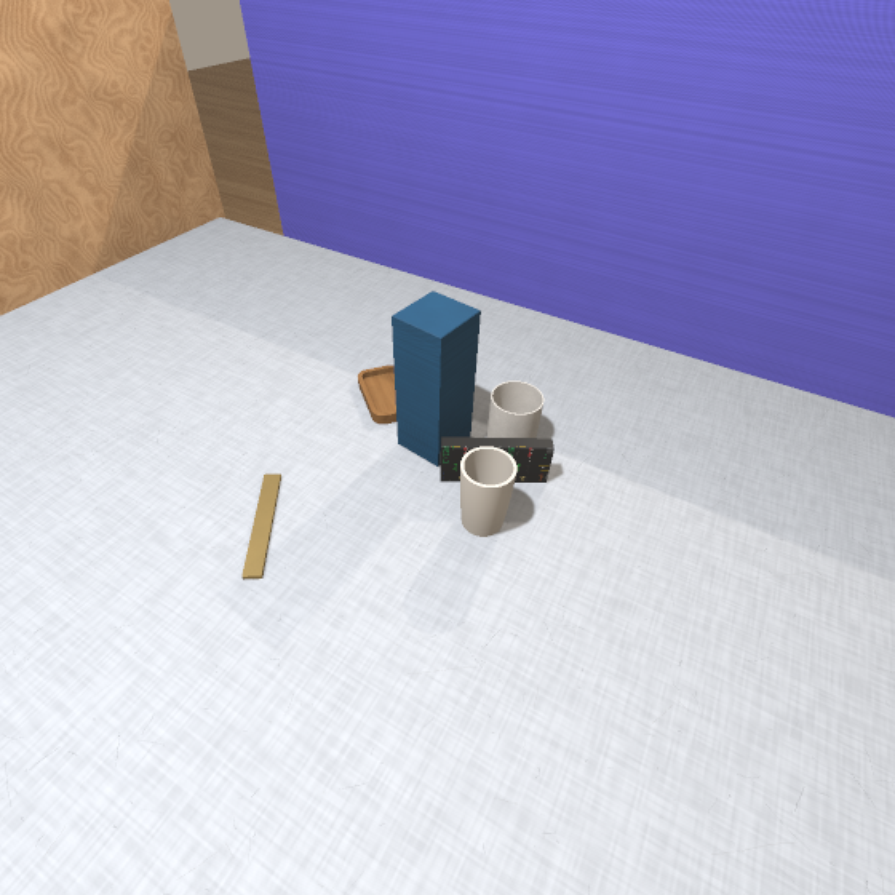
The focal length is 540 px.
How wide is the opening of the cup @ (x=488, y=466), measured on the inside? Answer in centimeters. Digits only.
4.4
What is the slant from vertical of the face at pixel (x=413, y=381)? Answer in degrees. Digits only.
0
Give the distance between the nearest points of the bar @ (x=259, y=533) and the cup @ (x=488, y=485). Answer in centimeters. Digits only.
18.0
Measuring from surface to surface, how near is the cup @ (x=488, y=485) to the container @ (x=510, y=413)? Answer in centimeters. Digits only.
6.9
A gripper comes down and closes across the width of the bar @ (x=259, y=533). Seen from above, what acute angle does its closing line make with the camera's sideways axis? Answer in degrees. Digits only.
6
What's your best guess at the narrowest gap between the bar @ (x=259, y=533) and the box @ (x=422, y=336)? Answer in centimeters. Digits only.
12.8
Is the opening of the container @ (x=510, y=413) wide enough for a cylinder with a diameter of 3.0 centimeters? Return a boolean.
true
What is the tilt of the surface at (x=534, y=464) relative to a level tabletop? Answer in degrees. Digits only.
90
